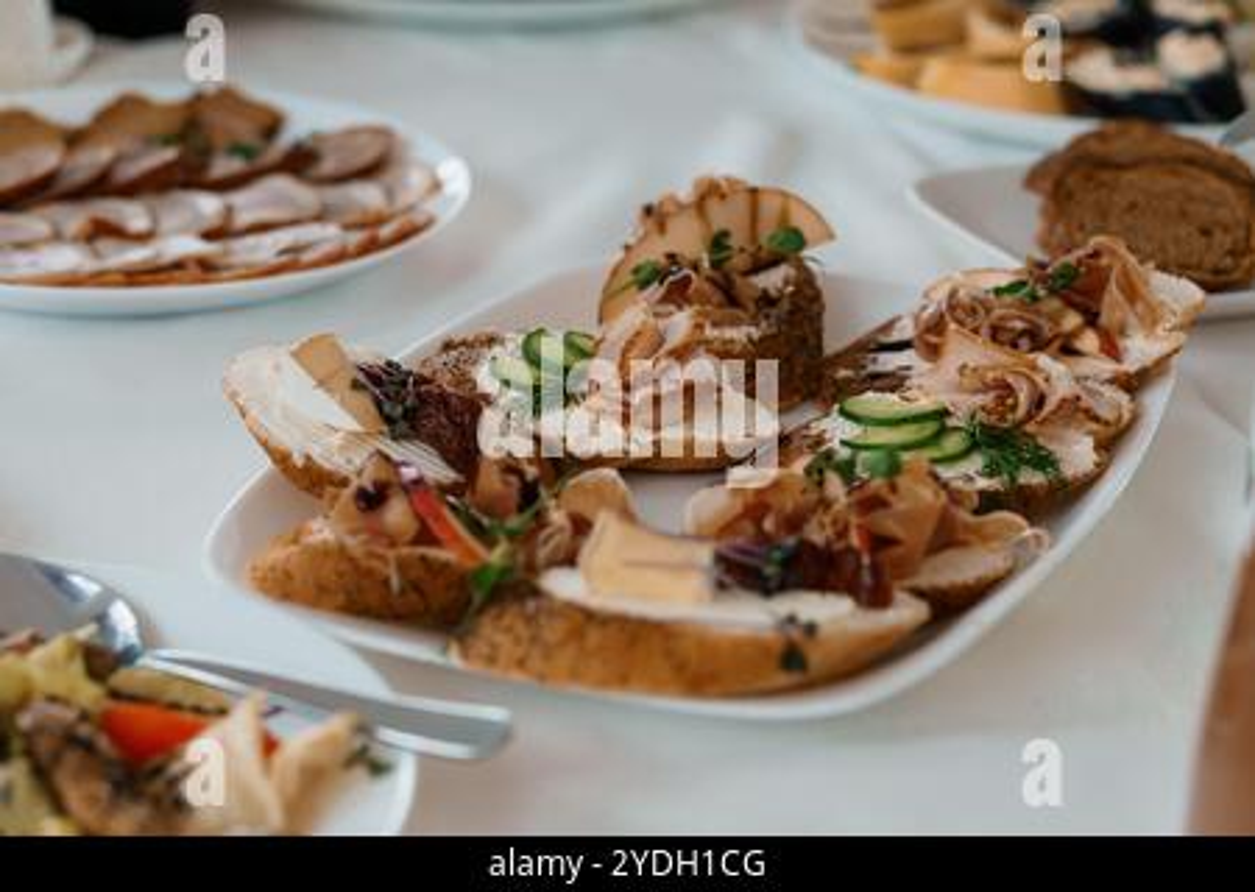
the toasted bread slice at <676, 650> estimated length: 12.3 centimeters
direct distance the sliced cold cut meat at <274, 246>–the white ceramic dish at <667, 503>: 25.0 centimeters
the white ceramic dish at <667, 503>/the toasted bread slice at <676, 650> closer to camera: The toasted bread slice
